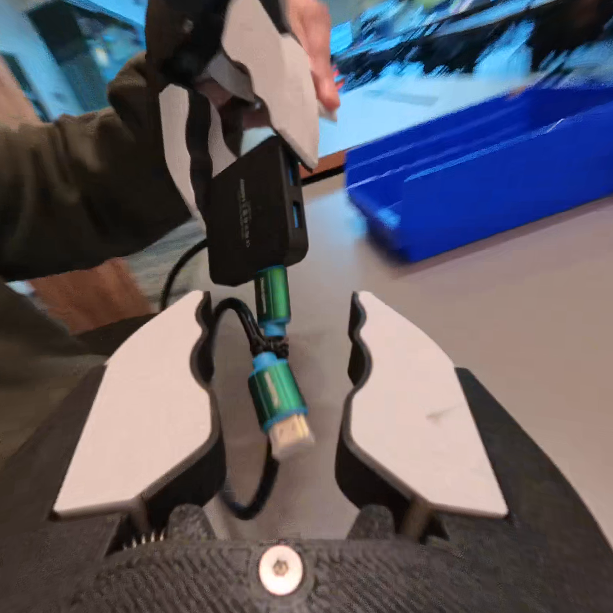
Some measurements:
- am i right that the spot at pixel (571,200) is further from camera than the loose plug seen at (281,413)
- yes
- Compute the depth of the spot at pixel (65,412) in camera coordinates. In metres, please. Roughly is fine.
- approximately 0.07 metres
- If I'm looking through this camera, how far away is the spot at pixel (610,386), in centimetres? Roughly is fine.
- approximately 25 centimetres
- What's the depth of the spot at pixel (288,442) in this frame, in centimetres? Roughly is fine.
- approximately 13 centimetres
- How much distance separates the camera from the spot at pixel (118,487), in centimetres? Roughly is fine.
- approximately 6 centimetres
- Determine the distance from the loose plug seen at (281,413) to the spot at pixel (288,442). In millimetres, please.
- approximately 11 millimetres
